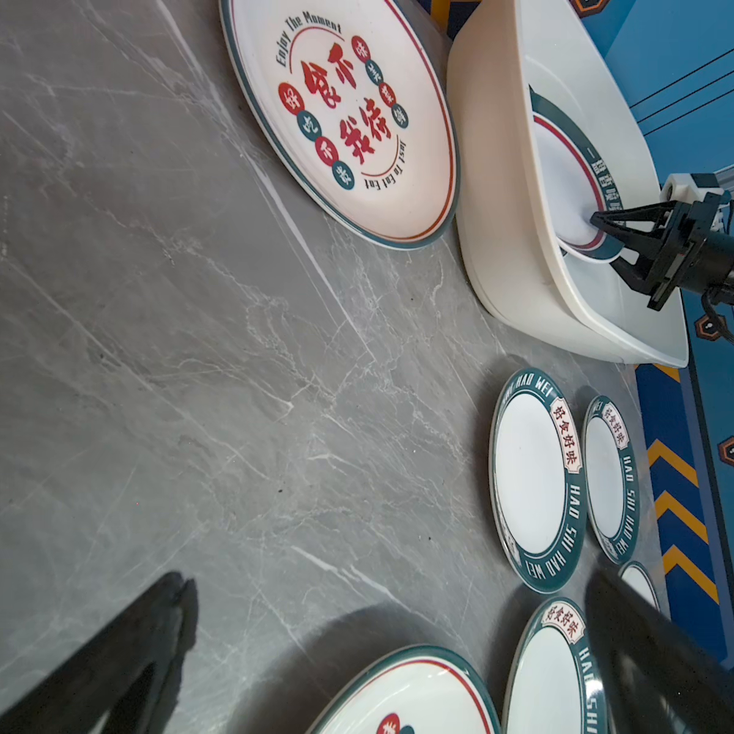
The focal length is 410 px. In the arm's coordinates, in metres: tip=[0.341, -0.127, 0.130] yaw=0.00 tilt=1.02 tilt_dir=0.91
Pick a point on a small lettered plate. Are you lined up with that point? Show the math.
Small lettered plate: pixel (418, 692)
Going straight down, the gripper lands at: (189, 546)
Gap right in the image ≈ 0.131 m
Gap up in the image ≈ -0.083 m
Image right, in the arm's axes = (cos(yaw), sin(yaw)) = (cos(0.00), sin(0.00)) = (1.000, 0.000)
Image up, in the arm's axes = (-sin(yaw), cos(yaw)) = (0.000, 1.000)
Move = gap right * image right + gap up * image up = 0.131 * (1.000, 0.000) + (-0.083) * (0.000, 1.000) = (0.131, -0.083) m
Target = tip + move = (0.341, -0.127) + (0.131, -0.083) = (0.472, -0.210) m
Distance to move = sqrt(0.131^2 + (-0.083)^2) = 0.155 m
Lined up (within 0.02 m)? 0.155 >= 0.02, so no
